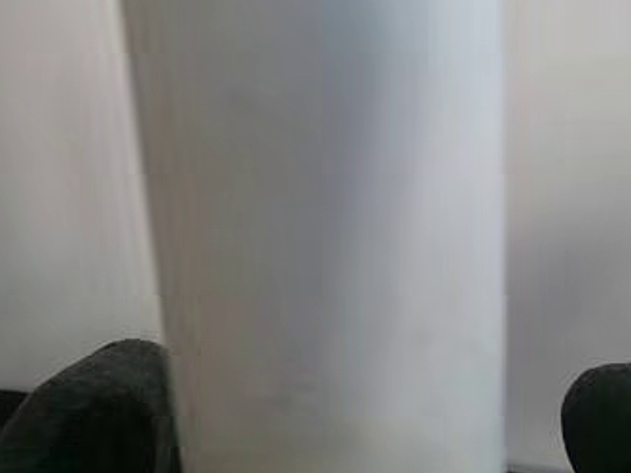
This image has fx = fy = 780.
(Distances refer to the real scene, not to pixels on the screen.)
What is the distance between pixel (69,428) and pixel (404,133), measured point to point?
4.2 cm
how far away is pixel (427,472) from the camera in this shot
7.4 cm
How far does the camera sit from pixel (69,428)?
7.3 cm
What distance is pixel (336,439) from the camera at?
7.2 cm
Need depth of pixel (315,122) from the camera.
6.6 cm
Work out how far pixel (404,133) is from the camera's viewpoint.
6.7 cm
